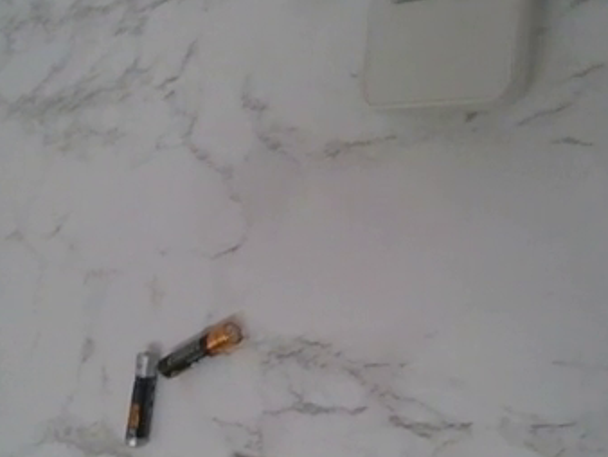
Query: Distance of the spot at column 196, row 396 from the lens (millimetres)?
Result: 302
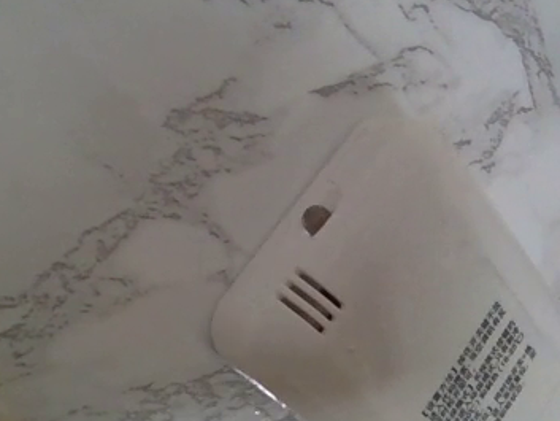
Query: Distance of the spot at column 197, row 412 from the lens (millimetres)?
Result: 104
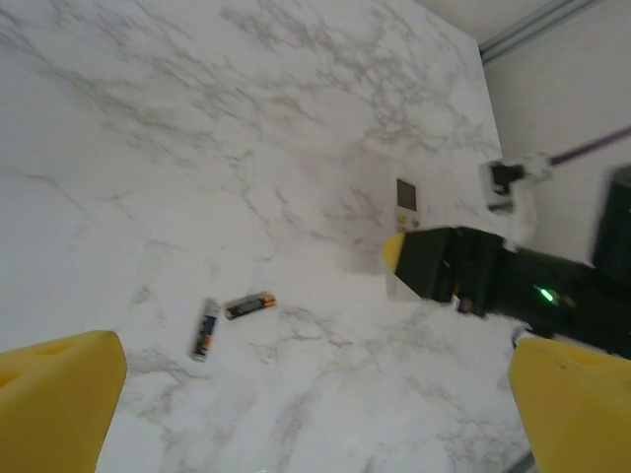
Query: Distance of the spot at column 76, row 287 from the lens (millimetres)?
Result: 245
